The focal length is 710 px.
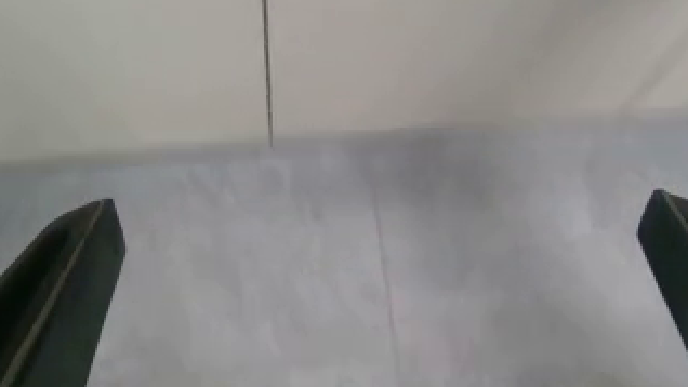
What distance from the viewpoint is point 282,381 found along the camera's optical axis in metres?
0.786

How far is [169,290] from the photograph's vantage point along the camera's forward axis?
2.683ft

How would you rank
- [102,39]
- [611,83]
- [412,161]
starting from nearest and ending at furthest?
[102,39], [611,83], [412,161]

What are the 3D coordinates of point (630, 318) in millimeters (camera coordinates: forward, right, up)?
(840, 343, -151)

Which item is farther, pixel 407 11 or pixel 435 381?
pixel 435 381

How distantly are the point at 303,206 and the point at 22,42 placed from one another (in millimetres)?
385

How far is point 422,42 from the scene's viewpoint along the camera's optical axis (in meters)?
0.655

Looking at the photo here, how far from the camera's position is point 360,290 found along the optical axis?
83.7 cm

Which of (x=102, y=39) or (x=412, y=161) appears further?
(x=412, y=161)

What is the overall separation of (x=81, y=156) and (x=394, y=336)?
40.5 cm

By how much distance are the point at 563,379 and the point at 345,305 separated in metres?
0.268

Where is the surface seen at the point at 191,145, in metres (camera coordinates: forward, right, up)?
(0.773, -0.167, 0.051)

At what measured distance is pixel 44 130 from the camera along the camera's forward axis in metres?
0.707

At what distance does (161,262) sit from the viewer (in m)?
0.830

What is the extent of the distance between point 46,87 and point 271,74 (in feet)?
0.669

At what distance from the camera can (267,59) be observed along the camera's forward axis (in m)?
0.650

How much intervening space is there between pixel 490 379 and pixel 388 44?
0.402 m

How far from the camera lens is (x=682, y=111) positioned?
32.63 inches

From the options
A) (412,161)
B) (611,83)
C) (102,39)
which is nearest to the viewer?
(102,39)

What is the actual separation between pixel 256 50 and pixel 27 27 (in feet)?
0.616

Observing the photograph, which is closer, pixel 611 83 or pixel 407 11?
pixel 407 11

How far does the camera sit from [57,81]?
2.090 ft

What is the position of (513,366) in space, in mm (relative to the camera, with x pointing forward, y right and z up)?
(811, 197, -201)
